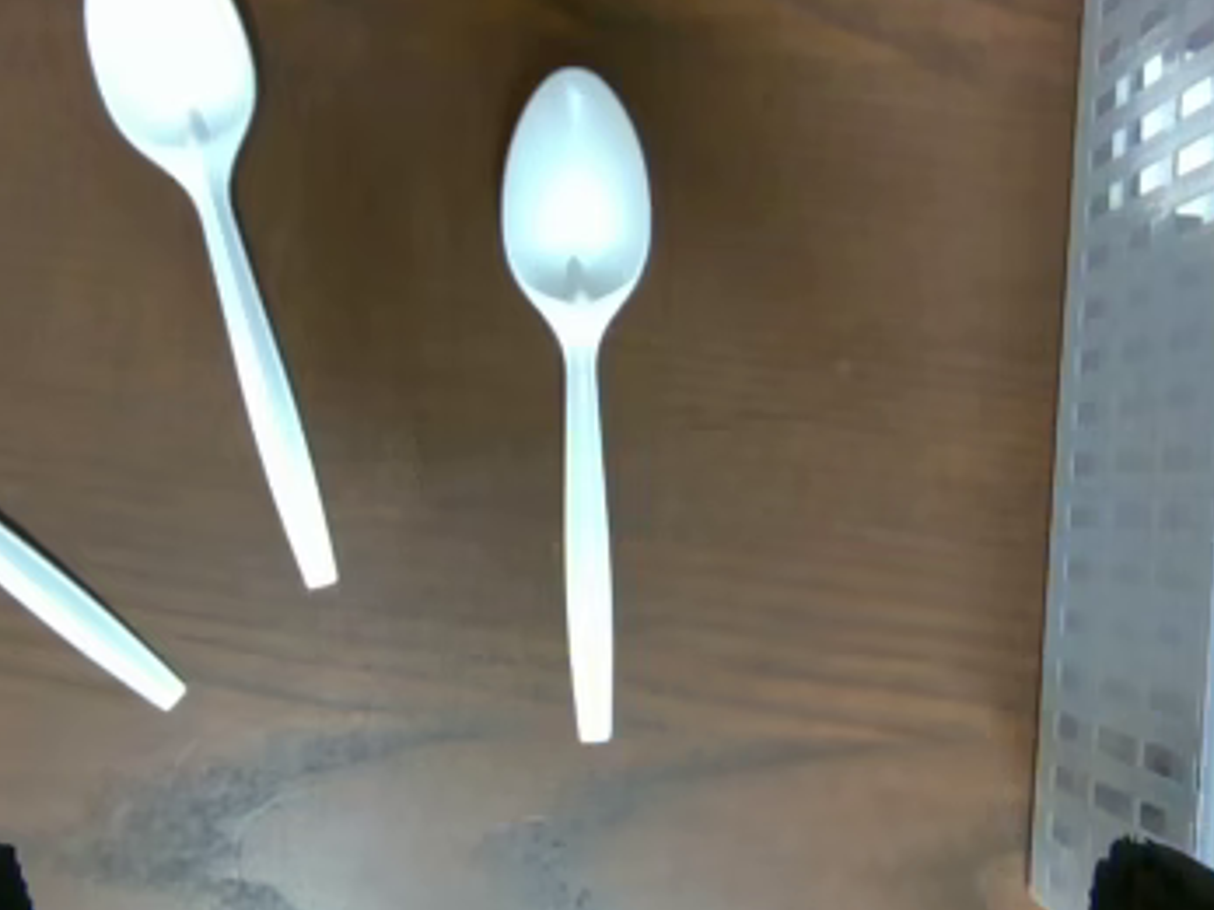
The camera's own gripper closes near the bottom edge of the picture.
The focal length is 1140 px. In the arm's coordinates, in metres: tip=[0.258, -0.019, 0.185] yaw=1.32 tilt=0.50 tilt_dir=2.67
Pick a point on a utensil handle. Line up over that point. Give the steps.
Utensil handle: pixel (15, 565)
Spot straight below the gripper: (452, 659)
Gap right in the image: about -0.108 m
Gap up in the image: about 0.023 m
Image right, in the arm's axes = (cos(yaw), sin(yaw)) = (cos(1.32), sin(1.32)) = (0.248, 0.969)
Image up, in the arm's axes = (-sin(yaw), cos(yaw)) = (-0.969, 0.248)
Move = gap right * image right + gap up * image up = -0.108 * (0.248, 0.969) + 0.023 * (-0.969, 0.248) = (-0.049, -0.099) m
Target = tip + move = (0.258, -0.019) + (-0.049, -0.099) = (0.209, -0.118) m
Distance to move = sqrt((-0.049)^2 + (-0.099)^2) = 0.110 m
Lined up already (within 0.02 m)? 0.110 >= 0.02, so no
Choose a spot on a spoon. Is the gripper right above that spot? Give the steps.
Spoon: pixel (575, 190)
Spot straight below the gripper: (452, 659)
Gap right in the image: about 0.029 m
Gap up in the image: about 0.119 m
Image right, in the arm's axes = (cos(yaw), sin(yaw)) = (cos(1.32), sin(1.32)) = (0.248, 0.969)
Image up, in the arm's axes = (-sin(yaw), cos(yaw)) = (-0.969, 0.248)
Move = gap right * image right + gap up * image up = 0.029 * (0.248, 0.969) + 0.119 * (-0.969, 0.248) = (-0.108, 0.058) m
Target = tip + move = (0.258, -0.019) + (-0.108, 0.058) = (0.150, 0.039) m
Distance to move = sqrt((-0.108)^2 + 0.058^2) = 0.123 m
Lined up (within 0.02 m)? 0.123 >= 0.02, so no
